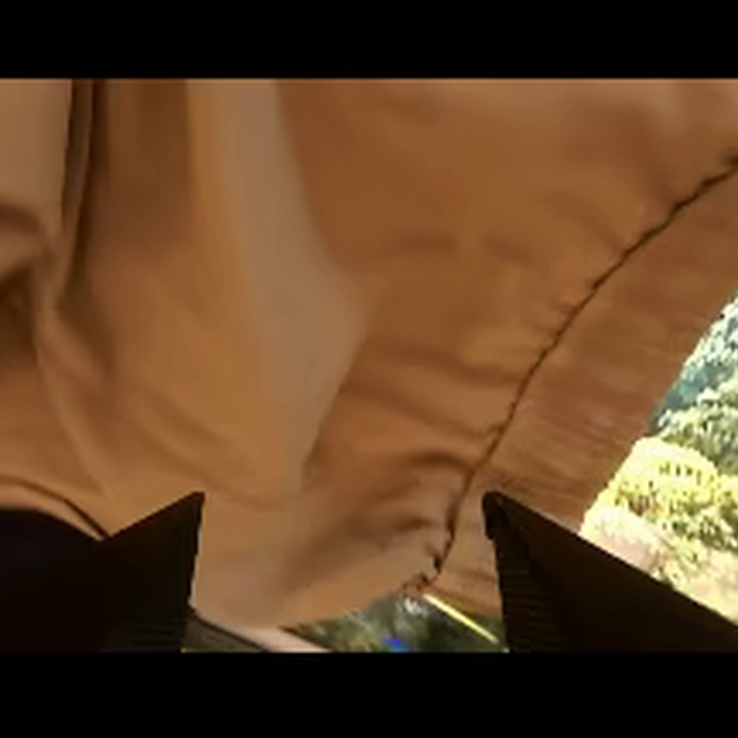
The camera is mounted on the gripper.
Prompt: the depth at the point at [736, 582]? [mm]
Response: 300 mm

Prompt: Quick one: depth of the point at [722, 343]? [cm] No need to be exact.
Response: 28 cm

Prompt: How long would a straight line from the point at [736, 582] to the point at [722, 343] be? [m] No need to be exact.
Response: 0.09 m

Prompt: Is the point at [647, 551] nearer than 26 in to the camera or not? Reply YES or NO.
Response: YES

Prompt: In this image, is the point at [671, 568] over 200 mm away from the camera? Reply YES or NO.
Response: YES

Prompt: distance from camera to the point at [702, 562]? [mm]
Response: 302 mm

